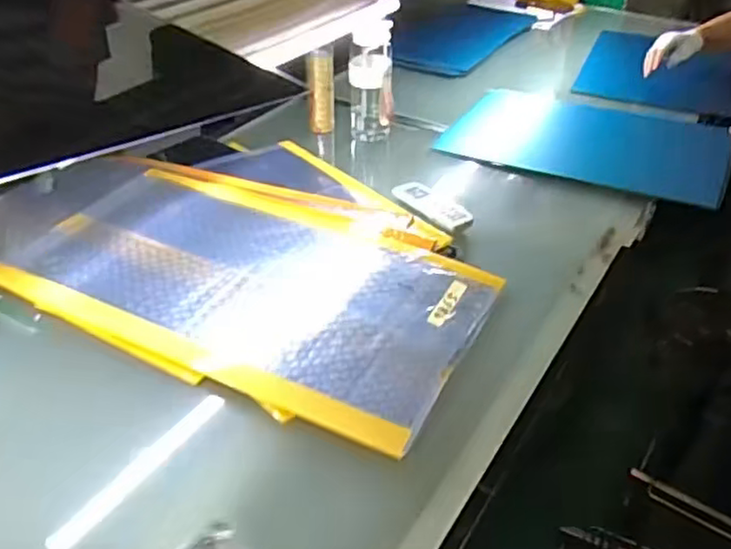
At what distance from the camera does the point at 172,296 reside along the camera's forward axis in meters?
0.898

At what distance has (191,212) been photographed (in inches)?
42.89

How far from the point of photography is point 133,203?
110.9 centimetres

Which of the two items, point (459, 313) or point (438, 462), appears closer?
point (438, 462)

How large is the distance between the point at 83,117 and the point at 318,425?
1.343 m

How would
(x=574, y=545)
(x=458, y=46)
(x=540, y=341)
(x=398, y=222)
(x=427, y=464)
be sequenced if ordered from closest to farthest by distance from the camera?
1. (x=427, y=464)
2. (x=540, y=341)
3. (x=398, y=222)
4. (x=574, y=545)
5. (x=458, y=46)

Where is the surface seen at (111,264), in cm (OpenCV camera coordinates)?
(-37.7, -1.3, 96.7)

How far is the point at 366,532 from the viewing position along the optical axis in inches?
24.93

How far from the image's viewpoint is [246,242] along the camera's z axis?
102.4cm

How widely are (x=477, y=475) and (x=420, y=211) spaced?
0.515 metres

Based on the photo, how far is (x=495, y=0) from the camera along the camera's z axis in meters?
2.300

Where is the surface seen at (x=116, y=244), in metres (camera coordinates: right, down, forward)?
(-0.385, -0.044, 1.007)

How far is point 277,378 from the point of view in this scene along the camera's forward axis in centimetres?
76.2

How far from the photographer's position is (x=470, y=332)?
0.861 metres

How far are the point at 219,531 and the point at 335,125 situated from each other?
3.317 ft

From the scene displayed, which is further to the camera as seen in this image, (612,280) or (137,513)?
(612,280)

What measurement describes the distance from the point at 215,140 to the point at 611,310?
95.3 centimetres

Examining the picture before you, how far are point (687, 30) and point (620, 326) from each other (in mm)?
786

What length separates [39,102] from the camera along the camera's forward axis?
166.6 centimetres

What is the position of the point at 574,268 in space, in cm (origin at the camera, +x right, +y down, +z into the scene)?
(32.7, -0.8, 102.0)

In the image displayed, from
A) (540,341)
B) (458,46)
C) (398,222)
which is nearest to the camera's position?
(540,341)

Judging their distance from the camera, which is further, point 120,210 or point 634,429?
point 634,429

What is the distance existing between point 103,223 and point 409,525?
2.359ft
